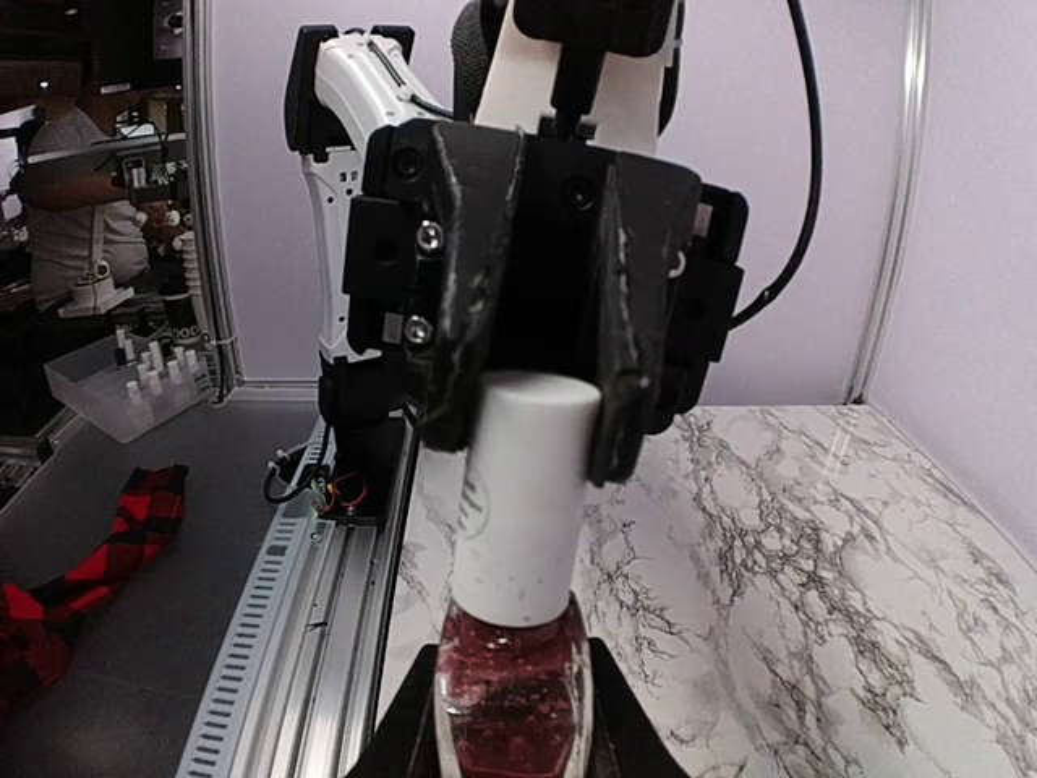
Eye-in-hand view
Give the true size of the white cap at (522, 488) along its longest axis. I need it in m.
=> 0.031
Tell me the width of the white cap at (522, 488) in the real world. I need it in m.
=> 0.015
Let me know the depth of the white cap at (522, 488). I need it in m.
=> 0.063
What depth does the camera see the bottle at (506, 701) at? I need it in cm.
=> 6.2
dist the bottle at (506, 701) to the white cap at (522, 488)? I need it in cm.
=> 2.7
